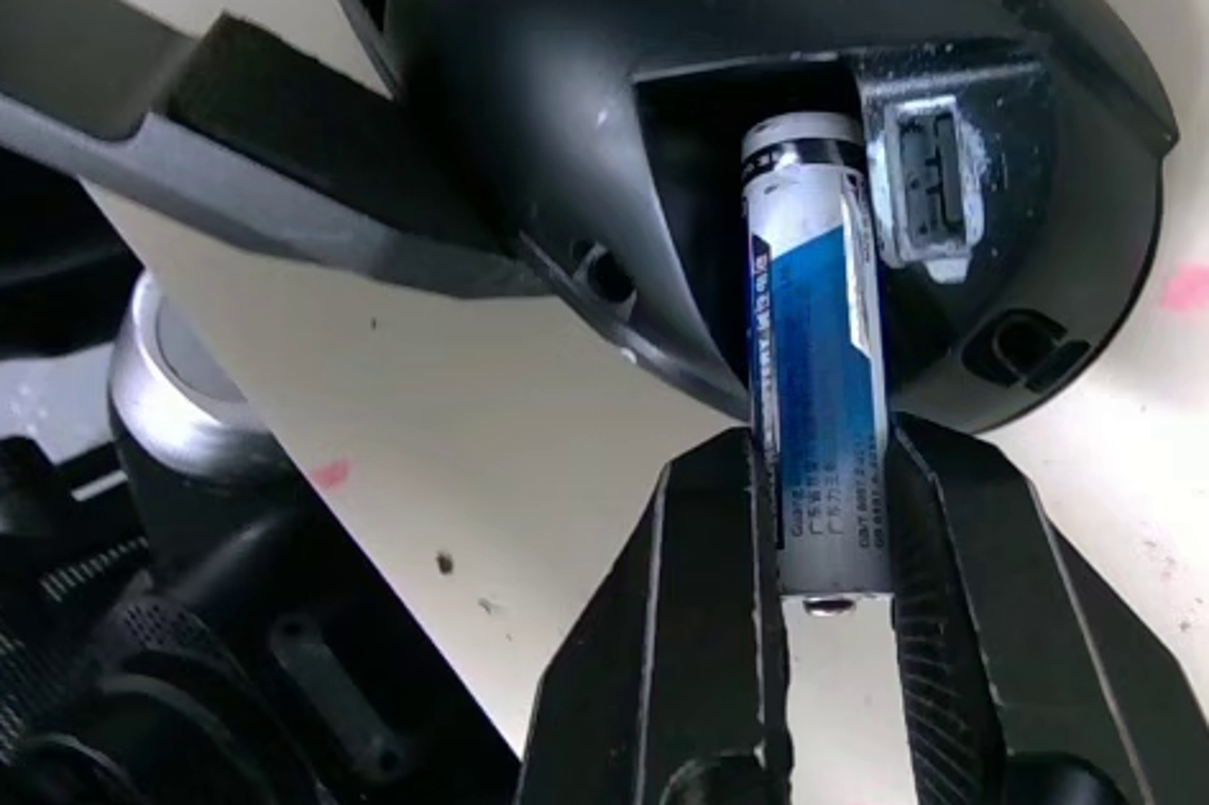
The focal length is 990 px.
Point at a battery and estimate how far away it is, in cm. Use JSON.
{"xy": [814, 282], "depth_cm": 9.5}
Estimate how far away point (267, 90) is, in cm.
10.4
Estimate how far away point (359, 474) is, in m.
0.164
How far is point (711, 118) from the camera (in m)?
0.098
